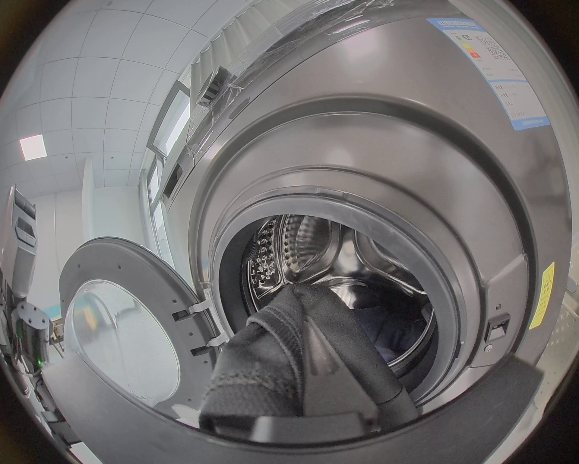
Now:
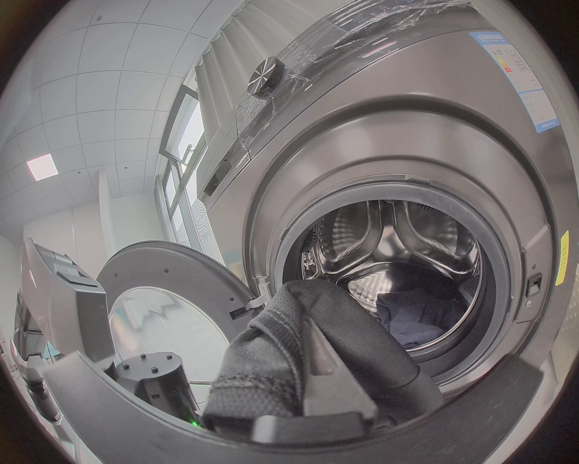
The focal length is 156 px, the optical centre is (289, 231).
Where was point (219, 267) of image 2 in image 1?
[166, 268]
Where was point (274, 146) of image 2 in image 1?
[211, 154]
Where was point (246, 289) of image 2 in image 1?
[191, 293]
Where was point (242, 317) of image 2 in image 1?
[184, 319]
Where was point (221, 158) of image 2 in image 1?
[175, 163]
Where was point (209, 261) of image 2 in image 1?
[158, 262]
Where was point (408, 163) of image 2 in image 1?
[325, 174]
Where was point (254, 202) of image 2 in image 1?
[196, 208]
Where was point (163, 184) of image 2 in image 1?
[148, 179]
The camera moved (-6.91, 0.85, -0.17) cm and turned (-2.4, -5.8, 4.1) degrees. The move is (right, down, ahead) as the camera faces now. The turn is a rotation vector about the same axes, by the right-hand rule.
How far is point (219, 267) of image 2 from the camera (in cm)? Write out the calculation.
In image 1: (166, 268)
Lens distortion: too large to triangulate
Estimated depth ~ 26.5 cm
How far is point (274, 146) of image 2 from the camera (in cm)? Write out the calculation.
In image 1: (211, 154)
Lens distortion: too large to triangulate
Estimated depth ~ 17.9 cm
